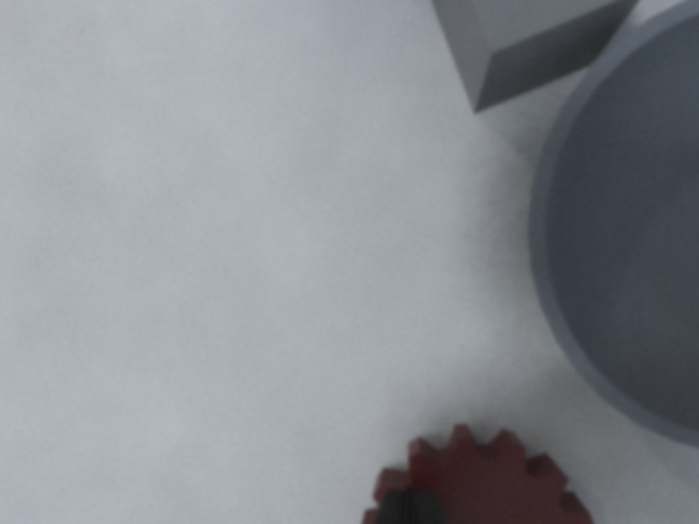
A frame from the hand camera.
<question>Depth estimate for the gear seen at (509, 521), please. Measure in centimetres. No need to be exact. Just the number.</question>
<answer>9</answer>
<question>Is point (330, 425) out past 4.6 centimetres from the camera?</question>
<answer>yes</answer>
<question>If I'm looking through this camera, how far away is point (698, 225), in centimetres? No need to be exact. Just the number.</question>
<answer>10</answer>
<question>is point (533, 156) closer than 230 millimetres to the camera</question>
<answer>yes</answer>
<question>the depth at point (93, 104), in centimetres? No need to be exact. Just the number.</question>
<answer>13</answer>
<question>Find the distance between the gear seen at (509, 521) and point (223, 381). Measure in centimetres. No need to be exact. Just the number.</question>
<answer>7</answer>
